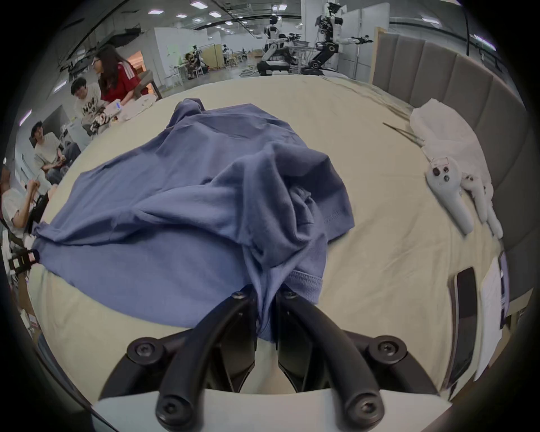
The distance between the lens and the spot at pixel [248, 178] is 4 inches.
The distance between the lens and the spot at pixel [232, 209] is 5 inches.
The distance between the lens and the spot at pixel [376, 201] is 6 inches.
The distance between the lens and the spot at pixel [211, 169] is 7 inches.
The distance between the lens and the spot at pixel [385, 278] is 4 inches.
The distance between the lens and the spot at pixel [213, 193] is 5 inches.
